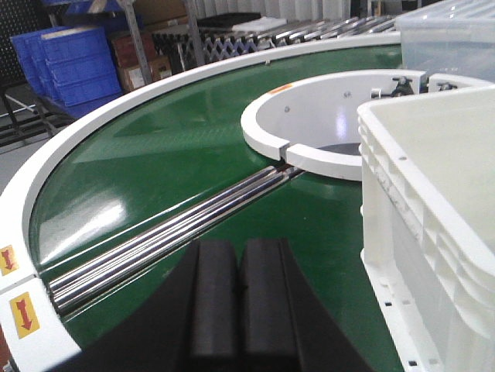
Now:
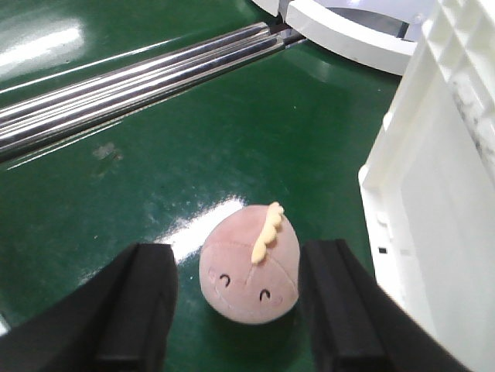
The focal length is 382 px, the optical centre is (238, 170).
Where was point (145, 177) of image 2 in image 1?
hidden
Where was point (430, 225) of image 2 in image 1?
[408, 271]
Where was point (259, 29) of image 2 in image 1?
[269, 171]
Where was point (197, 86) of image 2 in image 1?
[230, 217]
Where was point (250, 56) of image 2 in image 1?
[265, 190]
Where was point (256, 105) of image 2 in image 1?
[275, 222]
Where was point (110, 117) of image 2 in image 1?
[170, 250]
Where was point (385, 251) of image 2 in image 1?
[390, 304]
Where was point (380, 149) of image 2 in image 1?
[366, 230]
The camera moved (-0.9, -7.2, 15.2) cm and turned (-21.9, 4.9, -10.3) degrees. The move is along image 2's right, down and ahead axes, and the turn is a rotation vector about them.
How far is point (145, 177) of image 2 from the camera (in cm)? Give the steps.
Match in image 1: hidden, so can't triangulate
Depth ≈ 40.9 cm
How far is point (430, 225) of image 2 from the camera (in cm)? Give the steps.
Match in image 1: (408, 271)
Lens distortion: small
Corrected for the turn = (408, 271) rotated by (21.9, -4.9, 10.3) degrees = (358, 146)
Disparity in y = 146 - 225 = -79 px
Pixels from centre = 146 - 170 = -24 px
Depth = (focal length × move down - pixels from centre × move ahead) / disparity = (382 × (-7.2) - (-24) × 15.2) / (-79) = (-2750.4 - (-364.8)) / (-79) = -2385.6 / (-79) = 30.2 cm
